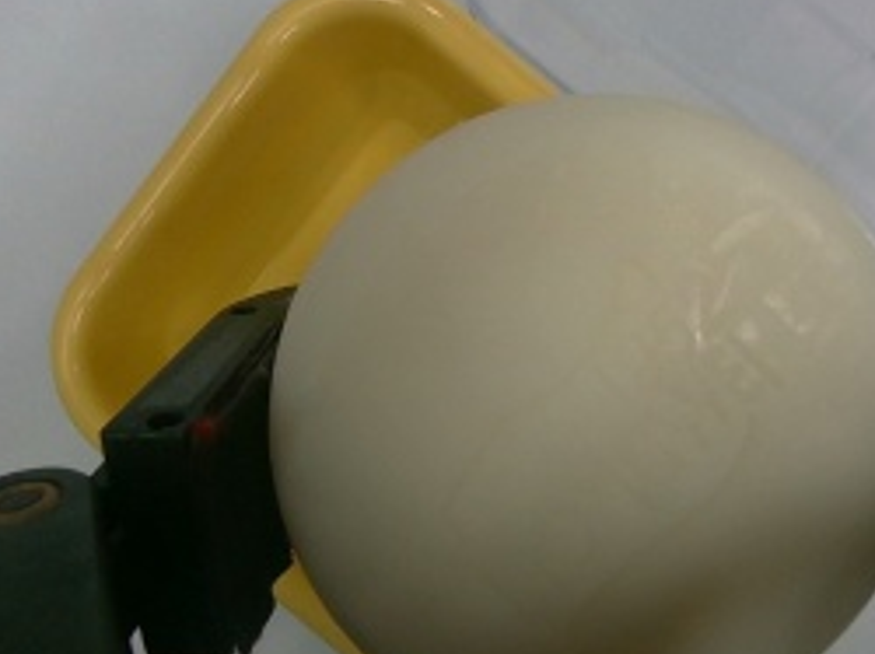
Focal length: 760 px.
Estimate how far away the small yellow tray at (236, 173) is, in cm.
12.8
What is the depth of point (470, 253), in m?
0.070
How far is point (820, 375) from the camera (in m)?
0.069
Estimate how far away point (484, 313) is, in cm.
6.9
